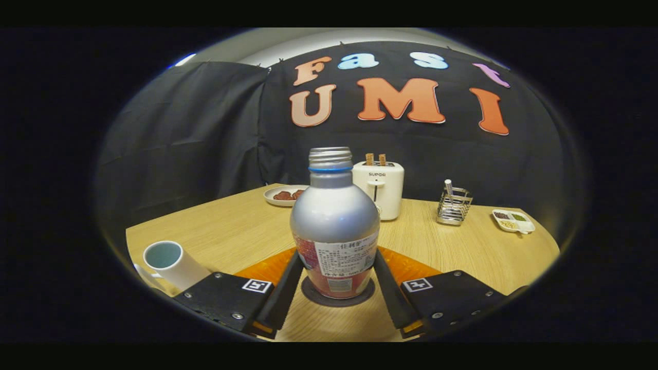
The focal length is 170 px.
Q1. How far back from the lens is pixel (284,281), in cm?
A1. The camera is 8.7 centimetres from pixel (284,281).

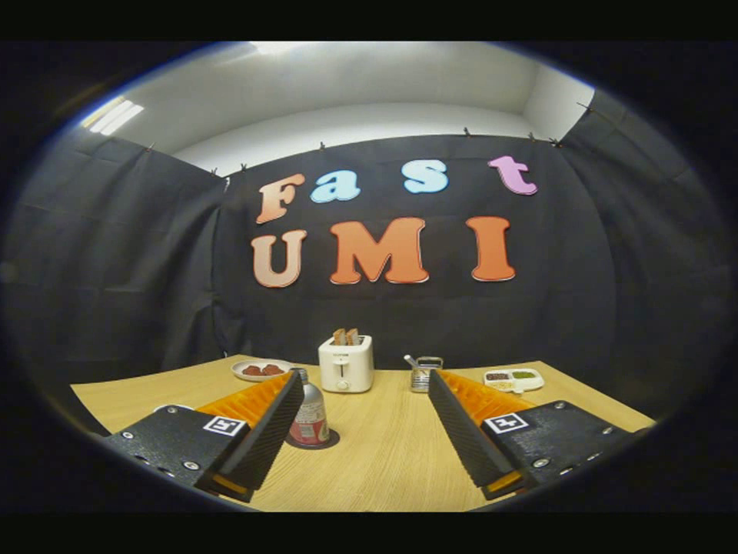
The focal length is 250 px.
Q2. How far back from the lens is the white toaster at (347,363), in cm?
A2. The camera is 64.9 centimetres from the white toaster at (347,363).

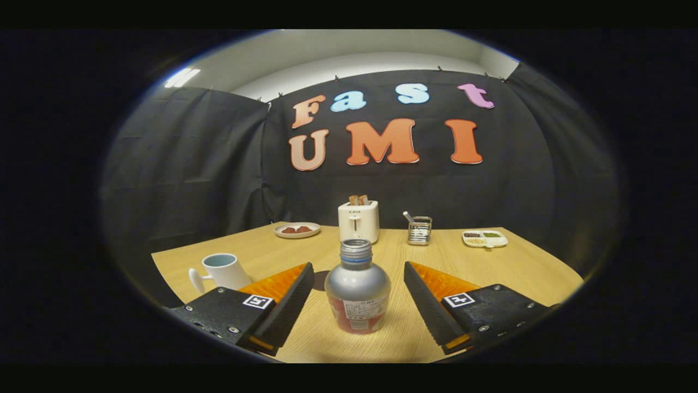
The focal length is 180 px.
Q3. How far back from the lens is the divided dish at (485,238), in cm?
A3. The camera is 53.0 centimetres from the divided dish at (485,238).

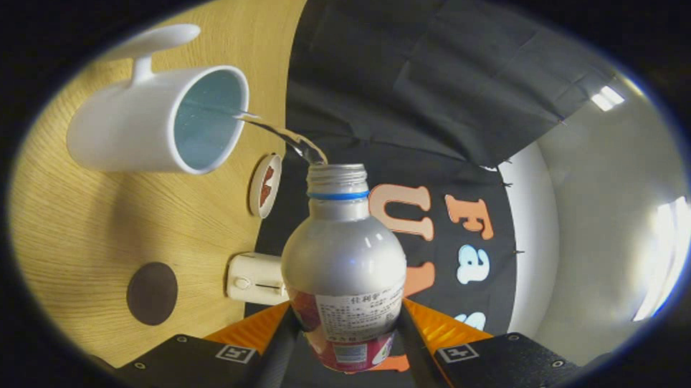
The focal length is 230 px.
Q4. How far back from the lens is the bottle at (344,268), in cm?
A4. The camera is 9.2 centimetres from the bottle at (344,268).

